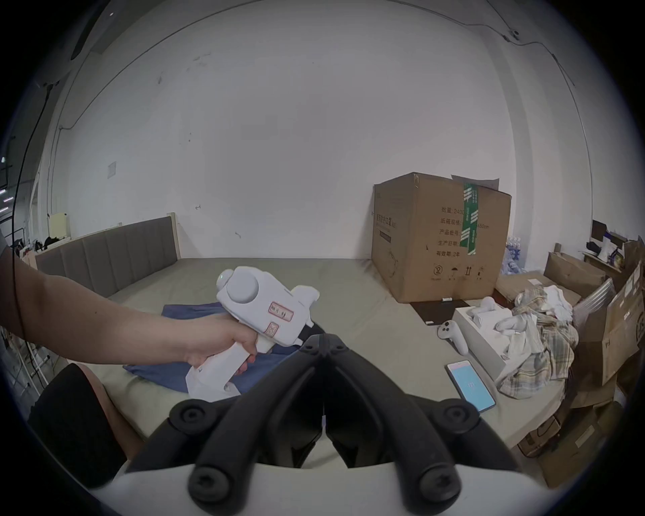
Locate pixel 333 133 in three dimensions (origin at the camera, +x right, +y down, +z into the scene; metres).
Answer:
(0.070, -0.787, 1.035)

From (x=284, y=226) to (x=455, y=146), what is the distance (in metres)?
1.376

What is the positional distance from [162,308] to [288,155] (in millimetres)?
1084

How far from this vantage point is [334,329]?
56.5 centimetres

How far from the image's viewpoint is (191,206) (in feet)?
3.805

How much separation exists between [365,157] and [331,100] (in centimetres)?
45.7

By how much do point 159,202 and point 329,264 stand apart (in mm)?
1447

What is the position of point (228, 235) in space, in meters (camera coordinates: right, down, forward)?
(-0.654, -0.159, 1.230)

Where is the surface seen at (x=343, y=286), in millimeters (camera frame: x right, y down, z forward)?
(99, 127, 867)

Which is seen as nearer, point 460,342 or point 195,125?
point 460,342

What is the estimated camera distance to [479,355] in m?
0.372

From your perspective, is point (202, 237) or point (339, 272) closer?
point (339, 272)

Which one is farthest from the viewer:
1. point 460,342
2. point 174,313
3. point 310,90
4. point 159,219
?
point 159,219

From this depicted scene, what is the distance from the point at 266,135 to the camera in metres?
1.035

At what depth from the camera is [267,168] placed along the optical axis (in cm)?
110.4

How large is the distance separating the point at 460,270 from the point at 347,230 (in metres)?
0.743

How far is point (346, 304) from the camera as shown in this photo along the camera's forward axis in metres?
0.714

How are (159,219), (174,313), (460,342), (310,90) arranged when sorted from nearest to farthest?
(460,342) < (174,313) < (310,90) < (159,219)

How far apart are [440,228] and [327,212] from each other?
0.736m

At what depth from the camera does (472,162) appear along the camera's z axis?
1.039 meters

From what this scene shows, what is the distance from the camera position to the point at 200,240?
123.5cm

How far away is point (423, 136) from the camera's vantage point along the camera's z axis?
101.3 centimetres

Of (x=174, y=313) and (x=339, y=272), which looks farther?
(x=339, y=272)
